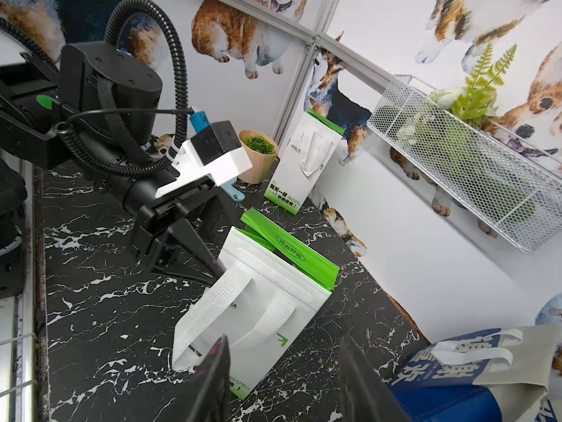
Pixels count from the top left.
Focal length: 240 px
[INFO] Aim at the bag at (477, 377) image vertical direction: down
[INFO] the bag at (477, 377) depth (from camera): 33.6 cm
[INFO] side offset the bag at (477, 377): 27.2 cm right
